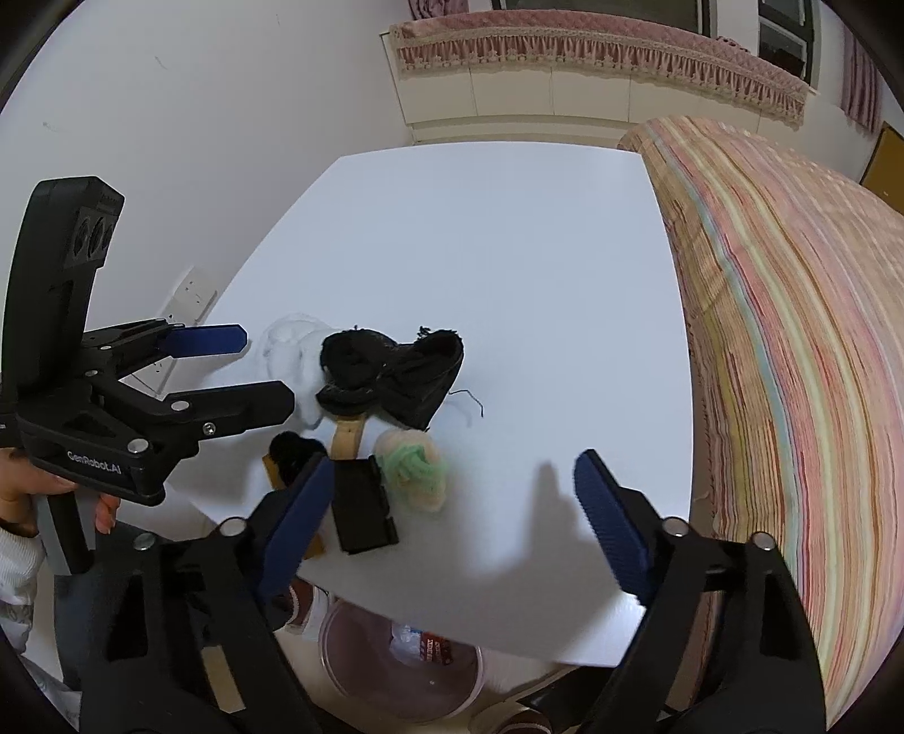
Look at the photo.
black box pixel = x=362, y=509
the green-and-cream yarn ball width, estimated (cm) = 2.7
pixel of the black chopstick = no black chopstick visible
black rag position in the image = x=396, y=367
